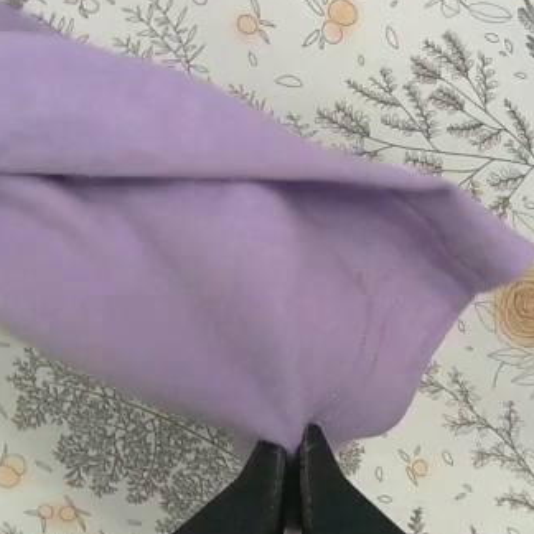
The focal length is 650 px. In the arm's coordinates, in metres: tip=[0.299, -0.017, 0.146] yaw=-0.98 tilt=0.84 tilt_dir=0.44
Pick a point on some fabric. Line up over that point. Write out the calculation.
Fabric: pixel (137, 267)
Going straight down, the gripper lands at: (246, 385)
Offset right in the image: about -0.037 m
Offset up in the image: about 0.040 m
Image right, in the arm's axes = (cos(yaw), sin(yaw)) = (cos(-0.98), sin(-0.98)) = (0.557, -0.830)
Image up, in the arm's axes = (-sin(yaw), cos(yaw)) = (0.830, 0.557)
Move = offset right * image right + offset up * image up = -0.037 * (0.557, -0.830) + 0.040 * (0.830, 0.557) = (0.013, 0.053) m
Goal = tip + move = (0.299, -0.017) + (0.013, 0.053) = (0.312, 0.036) m
Distance to move = sqrt(0.013^2 + 0.053^2) = 0.055 m
Already lined up (within 0.02 m)? 0.055 >= 0.02, so no
